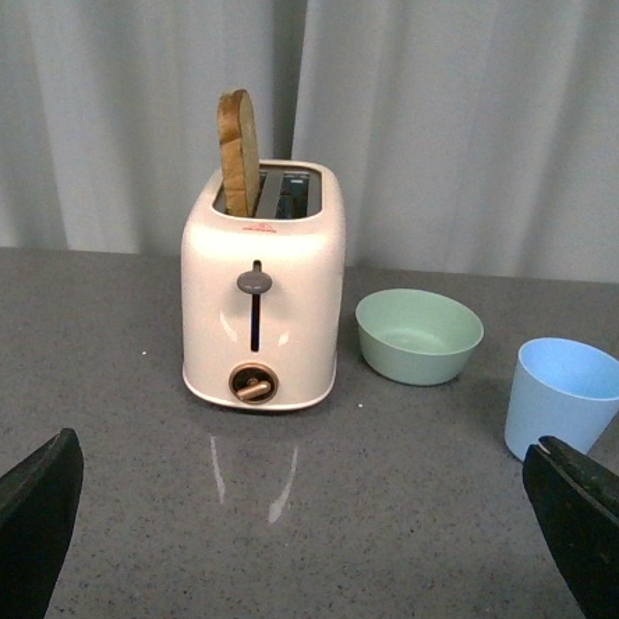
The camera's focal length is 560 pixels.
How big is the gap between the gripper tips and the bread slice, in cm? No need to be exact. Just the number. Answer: 37
